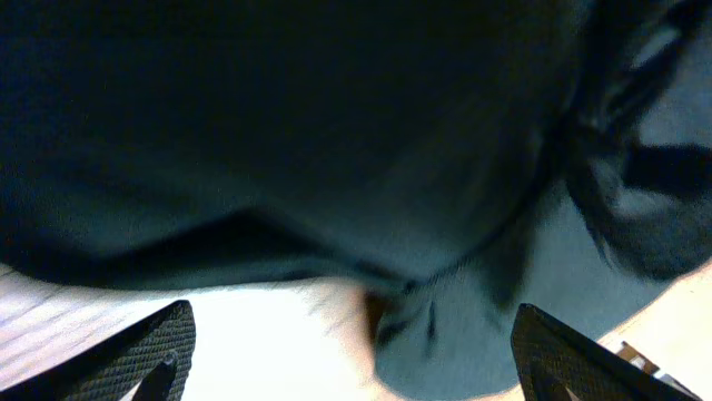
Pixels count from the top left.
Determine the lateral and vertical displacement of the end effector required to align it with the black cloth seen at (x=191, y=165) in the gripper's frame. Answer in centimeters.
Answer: 4.2 cm to the left, 4.0 cm up
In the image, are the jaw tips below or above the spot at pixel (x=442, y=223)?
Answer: below
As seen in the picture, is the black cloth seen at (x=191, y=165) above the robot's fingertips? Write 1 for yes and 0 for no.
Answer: 1
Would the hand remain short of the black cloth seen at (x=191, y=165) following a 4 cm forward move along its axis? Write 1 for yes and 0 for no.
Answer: 0
